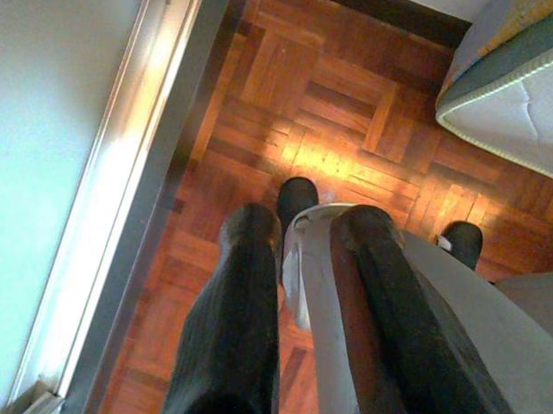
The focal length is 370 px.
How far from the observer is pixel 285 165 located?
0.65m

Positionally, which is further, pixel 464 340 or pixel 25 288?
pixel 25 288

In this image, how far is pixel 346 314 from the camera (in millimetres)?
80

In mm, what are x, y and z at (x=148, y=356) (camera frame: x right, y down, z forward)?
(-239, 278, 674)

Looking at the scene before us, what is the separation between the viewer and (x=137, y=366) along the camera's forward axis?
2.221 ft

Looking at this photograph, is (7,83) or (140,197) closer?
(7,83)

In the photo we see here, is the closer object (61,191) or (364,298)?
(364,298)

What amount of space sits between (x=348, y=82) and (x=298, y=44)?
11.0cm

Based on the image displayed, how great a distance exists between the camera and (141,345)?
67.2cm

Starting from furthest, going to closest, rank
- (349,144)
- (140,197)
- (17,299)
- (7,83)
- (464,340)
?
(349,144) → (140,197) → (17,299) → (7,83) → (464,340)

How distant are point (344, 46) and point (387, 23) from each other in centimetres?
8.1

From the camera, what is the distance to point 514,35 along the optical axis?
385mm

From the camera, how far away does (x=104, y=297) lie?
0.58m

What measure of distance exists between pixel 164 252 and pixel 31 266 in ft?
0.73

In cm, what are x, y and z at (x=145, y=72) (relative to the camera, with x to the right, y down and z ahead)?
(-18.9, -19.5, 52.2)

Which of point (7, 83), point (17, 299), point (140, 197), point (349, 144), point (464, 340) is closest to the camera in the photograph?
point (464, 340)

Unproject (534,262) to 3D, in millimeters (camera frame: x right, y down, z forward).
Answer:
(481, 103, 668)

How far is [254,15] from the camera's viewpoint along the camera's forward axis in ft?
2.04

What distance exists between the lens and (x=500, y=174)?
65.1cm

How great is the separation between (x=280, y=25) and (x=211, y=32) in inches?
5.43

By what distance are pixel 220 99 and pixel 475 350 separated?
626 millimetres

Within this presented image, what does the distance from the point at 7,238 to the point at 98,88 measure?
0.21m

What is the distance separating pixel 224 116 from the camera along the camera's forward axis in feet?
2.10
